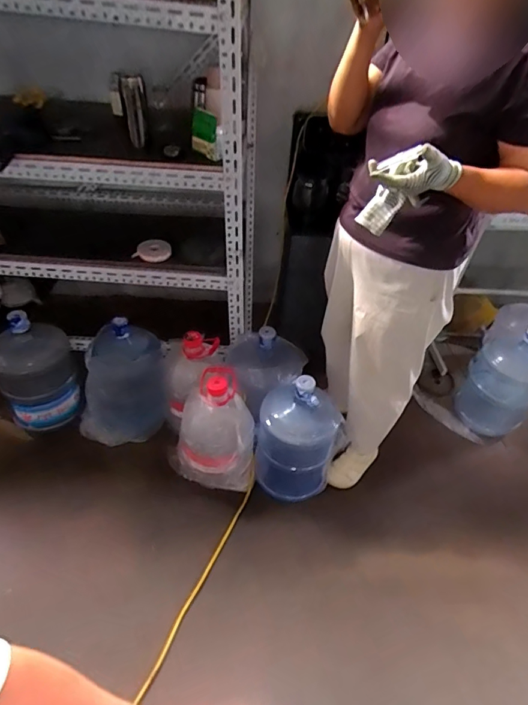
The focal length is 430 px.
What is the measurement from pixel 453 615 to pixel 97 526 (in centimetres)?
113.8

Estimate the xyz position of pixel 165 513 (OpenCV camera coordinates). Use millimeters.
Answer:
(-328, 538, 1435)

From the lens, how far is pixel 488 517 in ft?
4.87

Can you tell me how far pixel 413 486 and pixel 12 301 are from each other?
1.63 meters

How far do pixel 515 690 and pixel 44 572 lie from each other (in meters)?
1.39

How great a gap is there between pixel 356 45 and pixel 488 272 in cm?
147.2

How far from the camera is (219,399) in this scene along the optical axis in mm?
1325

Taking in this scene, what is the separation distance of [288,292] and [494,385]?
930mm

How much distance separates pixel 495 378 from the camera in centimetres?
175.4

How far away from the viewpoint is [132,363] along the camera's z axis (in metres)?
1.44

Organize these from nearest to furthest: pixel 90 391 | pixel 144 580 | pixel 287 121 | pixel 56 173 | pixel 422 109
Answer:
pixel 422 109
pixel 56 173
pixel 144 580
pixel 90 391
pixel 287 121

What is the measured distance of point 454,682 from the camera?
1165 millimetres

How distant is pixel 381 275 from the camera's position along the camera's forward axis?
3.479 ft

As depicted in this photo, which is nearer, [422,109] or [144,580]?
[422,109]

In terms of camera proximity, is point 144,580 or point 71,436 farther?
point 71,436

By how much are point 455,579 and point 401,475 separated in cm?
35.7

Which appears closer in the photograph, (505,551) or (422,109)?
(422,109)

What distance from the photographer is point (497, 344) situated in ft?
5.64

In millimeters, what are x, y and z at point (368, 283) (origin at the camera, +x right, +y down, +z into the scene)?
(268, -176, 1099)

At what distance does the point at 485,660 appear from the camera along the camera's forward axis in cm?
121.5

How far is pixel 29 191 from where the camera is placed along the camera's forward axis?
161.4cm

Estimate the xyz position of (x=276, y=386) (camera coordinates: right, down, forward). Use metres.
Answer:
(0.043, 0.112, 1.418)

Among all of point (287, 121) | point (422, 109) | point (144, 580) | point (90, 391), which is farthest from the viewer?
point (287, 121)
